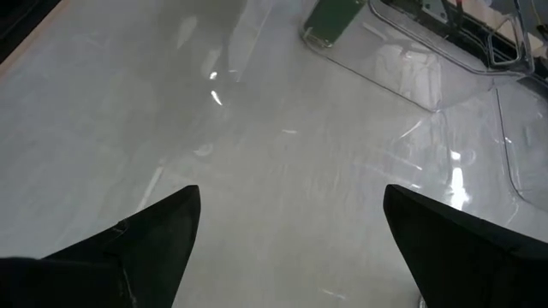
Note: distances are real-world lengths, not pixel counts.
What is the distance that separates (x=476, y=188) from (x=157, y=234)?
40.6 centimetres

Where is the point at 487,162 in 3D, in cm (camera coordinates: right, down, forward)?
(29.9, 1.2, 38.3)

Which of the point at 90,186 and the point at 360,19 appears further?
the point at 360,19

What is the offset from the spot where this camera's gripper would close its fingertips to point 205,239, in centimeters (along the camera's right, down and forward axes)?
(-6.2, 4.9, 10.9)

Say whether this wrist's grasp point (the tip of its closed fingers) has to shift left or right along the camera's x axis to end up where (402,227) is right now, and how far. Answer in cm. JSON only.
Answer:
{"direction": "right", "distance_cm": 3.4}

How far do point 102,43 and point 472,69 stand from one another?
20.74 inches

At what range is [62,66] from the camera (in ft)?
0.742

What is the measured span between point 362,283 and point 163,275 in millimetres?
224

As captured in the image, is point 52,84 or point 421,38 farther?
point 421,38

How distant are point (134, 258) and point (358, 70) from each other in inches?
13.66

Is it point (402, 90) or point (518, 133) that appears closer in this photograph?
point (402, 90)

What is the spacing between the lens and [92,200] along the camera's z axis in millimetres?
200

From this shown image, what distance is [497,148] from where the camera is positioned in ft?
1.323

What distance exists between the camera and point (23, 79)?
0.212 m

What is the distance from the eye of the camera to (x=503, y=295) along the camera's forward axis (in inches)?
2.37

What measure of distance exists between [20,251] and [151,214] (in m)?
0.165

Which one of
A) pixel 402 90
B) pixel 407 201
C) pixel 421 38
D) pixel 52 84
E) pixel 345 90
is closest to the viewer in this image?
pixel 407 201

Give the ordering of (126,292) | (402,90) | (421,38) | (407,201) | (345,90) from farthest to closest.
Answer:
(421,38) → (402,90) → (345,90) → (407,201) → (126,292)

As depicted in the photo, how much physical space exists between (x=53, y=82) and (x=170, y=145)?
102mm

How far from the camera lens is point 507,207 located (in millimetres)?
363

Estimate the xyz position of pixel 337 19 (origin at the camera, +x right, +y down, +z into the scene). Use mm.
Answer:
(71, -146, 302)

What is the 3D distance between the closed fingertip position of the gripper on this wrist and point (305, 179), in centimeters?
16.2

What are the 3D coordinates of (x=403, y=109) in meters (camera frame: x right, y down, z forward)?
(0.169, -0.056, 0.358)

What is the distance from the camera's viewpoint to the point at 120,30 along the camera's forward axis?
0.842 ft

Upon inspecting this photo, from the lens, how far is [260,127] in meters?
0.272

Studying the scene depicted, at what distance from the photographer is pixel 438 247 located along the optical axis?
79 millimetres

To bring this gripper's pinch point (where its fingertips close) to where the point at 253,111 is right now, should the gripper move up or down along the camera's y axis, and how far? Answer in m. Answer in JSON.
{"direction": "up", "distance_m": 0.060}
